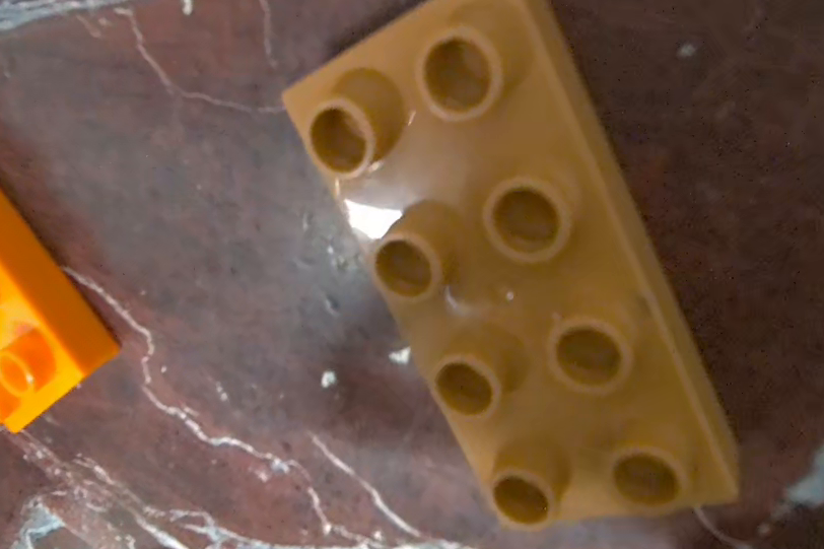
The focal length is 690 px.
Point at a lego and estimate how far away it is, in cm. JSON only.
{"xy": [453, 135], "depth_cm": 7.6}
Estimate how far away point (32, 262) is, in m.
0.125
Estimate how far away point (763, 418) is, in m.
0.085
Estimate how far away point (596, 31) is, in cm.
7.6
